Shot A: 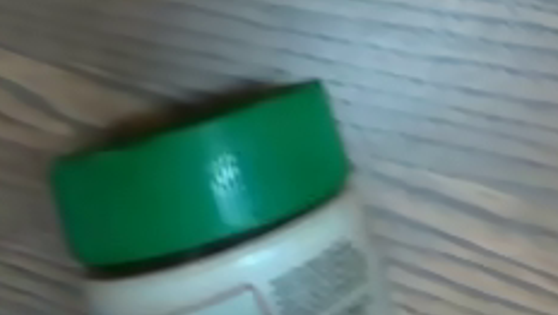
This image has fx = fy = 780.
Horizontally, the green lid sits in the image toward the left.
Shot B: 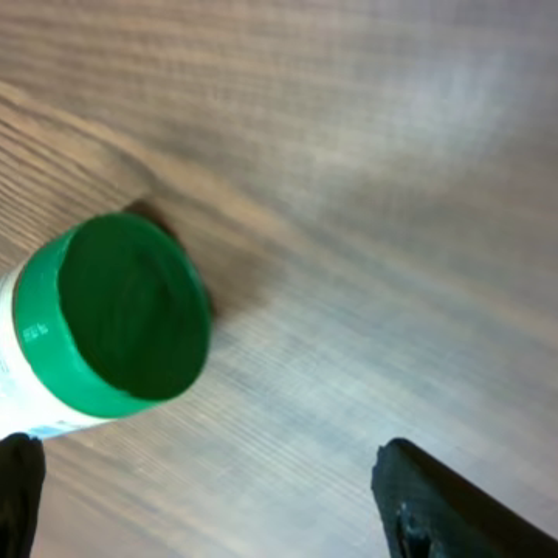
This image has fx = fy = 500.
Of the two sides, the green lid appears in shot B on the left.
